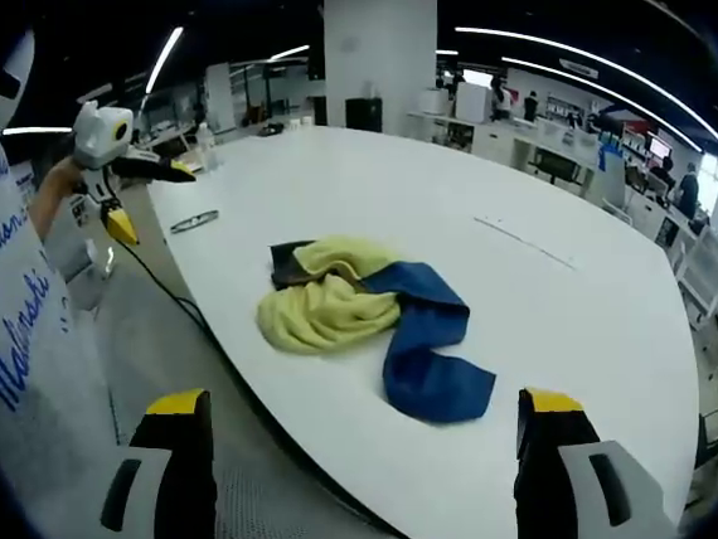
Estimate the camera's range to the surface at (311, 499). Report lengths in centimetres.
18.3 centimetres
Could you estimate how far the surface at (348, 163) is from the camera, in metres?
0.895 metres
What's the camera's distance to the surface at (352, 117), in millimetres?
2618 millimetres
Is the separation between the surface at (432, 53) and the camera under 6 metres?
yep
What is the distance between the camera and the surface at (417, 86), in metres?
2.617 metres
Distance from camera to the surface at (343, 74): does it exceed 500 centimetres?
nope
